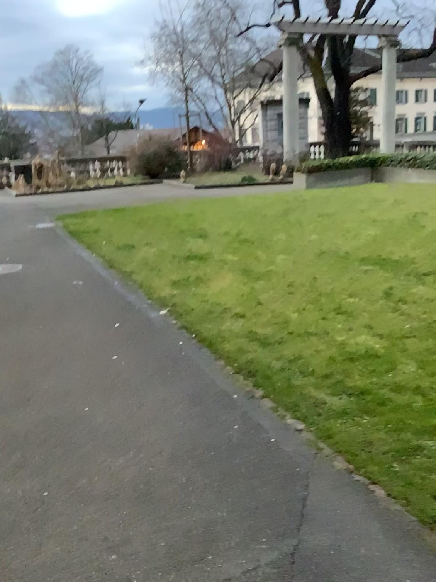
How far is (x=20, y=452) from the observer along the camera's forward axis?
3.14m

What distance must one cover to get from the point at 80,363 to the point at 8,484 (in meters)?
1.61

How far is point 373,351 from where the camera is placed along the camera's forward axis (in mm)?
4077

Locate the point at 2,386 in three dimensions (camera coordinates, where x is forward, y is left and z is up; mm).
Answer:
(4080, 1407, -623)

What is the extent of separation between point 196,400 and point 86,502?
113 centimetres

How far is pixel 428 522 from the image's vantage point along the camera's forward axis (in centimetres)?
236

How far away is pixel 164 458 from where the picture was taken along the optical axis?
3.00 meters

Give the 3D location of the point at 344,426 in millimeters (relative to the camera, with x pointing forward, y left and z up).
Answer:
(3185, -656, -705)

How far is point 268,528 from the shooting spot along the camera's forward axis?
2404 millimetres

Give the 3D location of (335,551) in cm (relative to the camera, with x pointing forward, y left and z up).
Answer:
(223, -43, -94)

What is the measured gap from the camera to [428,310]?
15.6 ft

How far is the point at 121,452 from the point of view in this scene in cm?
308

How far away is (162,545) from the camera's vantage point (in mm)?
2348

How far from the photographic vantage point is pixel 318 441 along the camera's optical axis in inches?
121
